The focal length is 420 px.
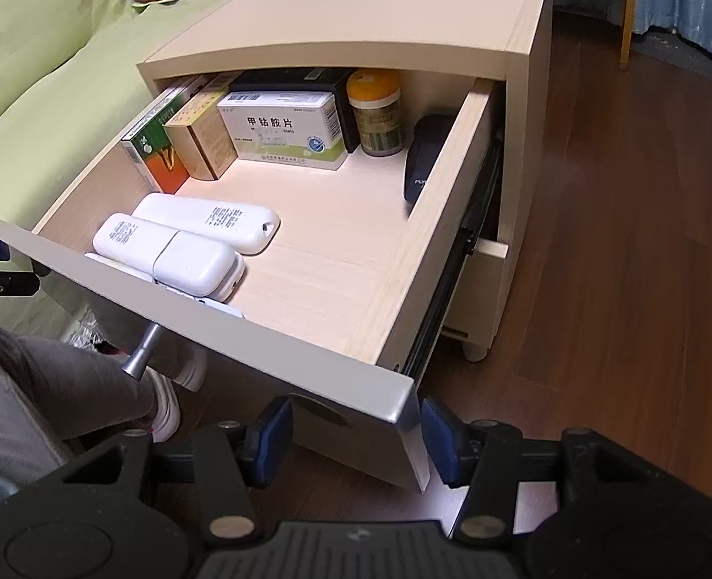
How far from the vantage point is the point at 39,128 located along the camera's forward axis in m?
0.550

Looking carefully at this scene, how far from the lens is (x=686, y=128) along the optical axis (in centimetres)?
88.5

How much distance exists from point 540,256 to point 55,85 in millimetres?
1075

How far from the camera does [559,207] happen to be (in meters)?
0.817

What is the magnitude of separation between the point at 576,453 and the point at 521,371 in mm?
624

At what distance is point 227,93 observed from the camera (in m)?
0.395

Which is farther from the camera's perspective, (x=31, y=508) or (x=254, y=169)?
(x=254, y=169)

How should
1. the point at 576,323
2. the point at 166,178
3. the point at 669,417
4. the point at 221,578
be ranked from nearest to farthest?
the point at 221,578
the point at 166,178
the point at 669,417
the point at 576,323

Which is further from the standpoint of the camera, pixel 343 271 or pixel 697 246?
pixel 697 246

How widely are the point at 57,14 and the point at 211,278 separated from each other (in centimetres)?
107.9

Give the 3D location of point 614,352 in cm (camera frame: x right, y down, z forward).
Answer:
(42.8, 10.4, 62.1)

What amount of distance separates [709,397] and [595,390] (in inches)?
8.82

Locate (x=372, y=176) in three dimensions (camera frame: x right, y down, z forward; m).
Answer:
(0.014, -0.102, 0.381)

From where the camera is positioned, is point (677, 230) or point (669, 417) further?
point (677, 230)

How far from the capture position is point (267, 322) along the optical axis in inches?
12.24

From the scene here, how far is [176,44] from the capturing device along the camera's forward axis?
0.384m

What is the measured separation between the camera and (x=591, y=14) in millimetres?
1410

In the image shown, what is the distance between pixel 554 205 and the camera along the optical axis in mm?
822

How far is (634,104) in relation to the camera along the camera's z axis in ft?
3.190

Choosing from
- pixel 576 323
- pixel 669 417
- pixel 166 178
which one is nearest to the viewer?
pixel 166 178

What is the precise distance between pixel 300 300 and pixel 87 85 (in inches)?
25.08

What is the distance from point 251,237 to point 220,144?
13.6cm

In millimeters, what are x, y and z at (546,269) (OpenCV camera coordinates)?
(349, -38, 741)
